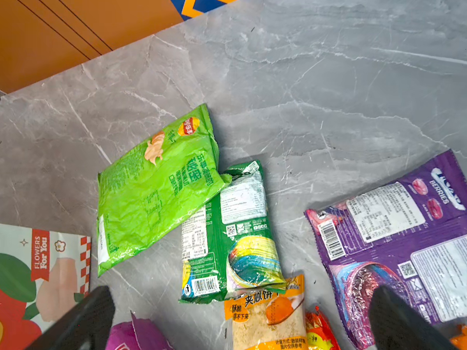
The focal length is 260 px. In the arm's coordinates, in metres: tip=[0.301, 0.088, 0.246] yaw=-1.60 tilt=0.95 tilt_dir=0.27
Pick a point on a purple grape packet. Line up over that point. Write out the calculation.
Purple grape packet: at (411, 237)
Spot straight below the gripper: (316, 283)
Error right in the image ≈ 0.097 m
Error up in the image ≈ 0.039 m
Image right, in the arm's axes = (cos(yaw), sin(yaw)) = (cos(-1.60), sin(-1.60)) = (-0.029, -1.000)
Image up, in the arm's axes = (-sin(yaw), cos(yaw)) = (1.000, -0.029)
Move = error right × image right + error up × image up = 0.097 × (-0.029, -1.000) + 0.039 × (1.000, -0.029) = (0.036, -0.098) m
Goal = tip + move = (0.301, 0.088) + (0.036, -0.098) = (0.337, -0.010) m
Length of the move = √(0.036² + (-0.098)²) = 0.104 m
Already lined up (within 0.02 m)? 0.104 ≥ 0.02, so no
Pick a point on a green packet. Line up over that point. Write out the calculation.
Green packet: at (161, 182)
Spot straight below the gripper: (316, 283)
Error right in the image ≈ -0.204 m
Error up in the image ≈ 0.127 m
Image right, in the arm's axes = (cos(yaw), sin(yaw)) = (cos(-1.60), sin(-1.60)) = (-0.029, -1.000)
Image up, in the arm's axes = (-sin(yaw), cos(yaw)) = (1.000, -0.029)
Move = error right × image right + error up × image up = -0.204 × (-0.029, -1.000) + 0.127 × (1.000, -0.029) = (0.133, 0.200) m
Goal = tip + move = (0.301, 0.088) + (0.133, 0.200) = (0.434, 0.288) m
Length of the move = √(0.133² + 0.200²) = 0.240 m
Already lined up (within 0.02 m)? 0.240 ≥ 0.02, so no
